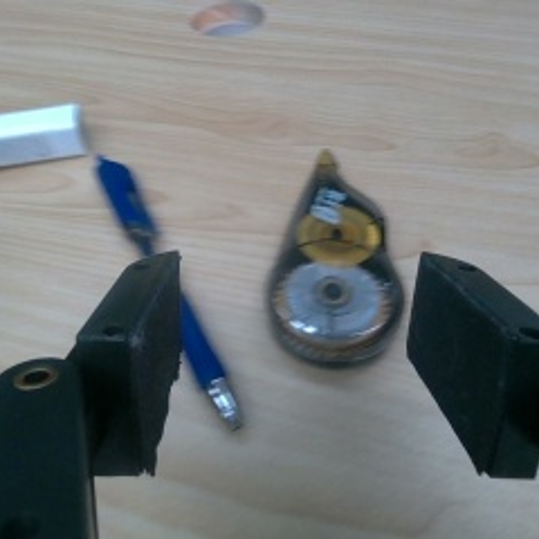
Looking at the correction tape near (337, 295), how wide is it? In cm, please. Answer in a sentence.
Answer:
Edge to edge, the correction tape near (337, 295) spans 4.6 centimetres.
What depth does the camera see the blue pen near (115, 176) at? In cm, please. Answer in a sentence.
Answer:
The range from the camera to the blue pen near (115, 176) is 22.2 centimetres.
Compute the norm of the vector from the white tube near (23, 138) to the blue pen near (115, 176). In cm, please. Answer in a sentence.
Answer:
Going straight from the white tube near (23, 138) to the blue pen near (115, 176) covers 5.2 centimetres.
